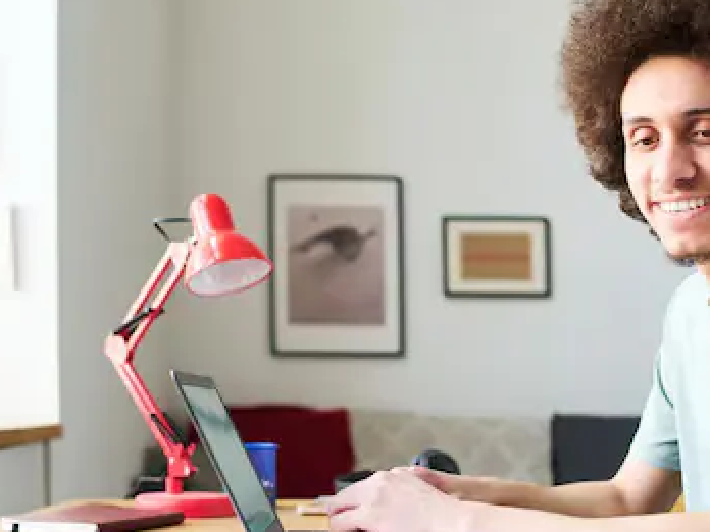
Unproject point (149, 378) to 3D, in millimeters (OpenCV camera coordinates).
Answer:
(-700, 386, 4433)

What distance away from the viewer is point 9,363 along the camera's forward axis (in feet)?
10.6

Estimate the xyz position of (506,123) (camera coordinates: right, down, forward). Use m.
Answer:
(0.57, -0.53, 4.75)

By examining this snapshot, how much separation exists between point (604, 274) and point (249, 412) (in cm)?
139

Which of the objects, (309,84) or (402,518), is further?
(309,84)

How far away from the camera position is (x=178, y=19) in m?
4.81

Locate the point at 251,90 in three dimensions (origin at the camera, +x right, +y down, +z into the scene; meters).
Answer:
(-0.38, -0.65, 4.81)

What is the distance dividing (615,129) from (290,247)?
3.02m

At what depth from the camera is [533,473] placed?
4.39 metres

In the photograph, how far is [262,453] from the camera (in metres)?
1.99

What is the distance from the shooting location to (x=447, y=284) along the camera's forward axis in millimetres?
4666

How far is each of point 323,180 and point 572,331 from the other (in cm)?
107

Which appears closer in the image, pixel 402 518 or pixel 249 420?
pixel 402 518

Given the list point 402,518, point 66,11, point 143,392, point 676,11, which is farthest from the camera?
point 66,11

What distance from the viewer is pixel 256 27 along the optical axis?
4824 mm

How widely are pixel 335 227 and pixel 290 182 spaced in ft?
0.76

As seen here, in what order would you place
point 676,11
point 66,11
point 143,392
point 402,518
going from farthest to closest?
1. point 66,11
2. point 143,392
3. point 676,11
4. point 402,518

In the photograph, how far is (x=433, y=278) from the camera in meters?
4.68

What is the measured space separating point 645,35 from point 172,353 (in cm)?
338

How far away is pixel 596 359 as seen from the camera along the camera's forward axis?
4.66 meters

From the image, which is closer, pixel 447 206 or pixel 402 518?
pixel 402 518

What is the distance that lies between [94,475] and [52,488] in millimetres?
395

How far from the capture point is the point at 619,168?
5.82 feet
